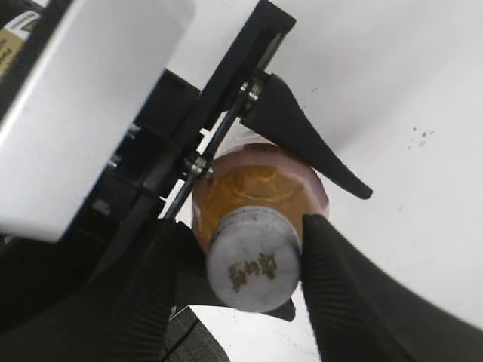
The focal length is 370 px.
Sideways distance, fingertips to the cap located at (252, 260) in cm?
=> right: 0.3 centimeters
